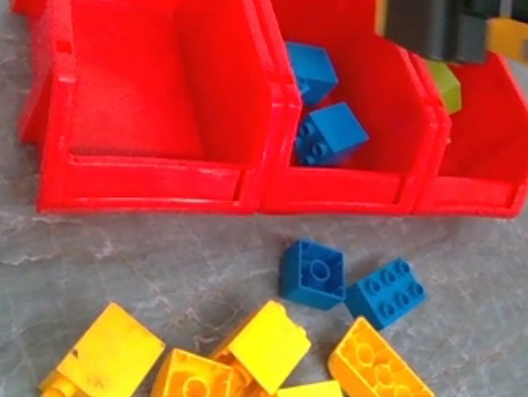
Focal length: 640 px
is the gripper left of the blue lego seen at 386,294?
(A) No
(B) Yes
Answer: (B) Yes
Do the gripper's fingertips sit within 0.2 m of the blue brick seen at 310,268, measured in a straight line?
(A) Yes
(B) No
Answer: (B) No
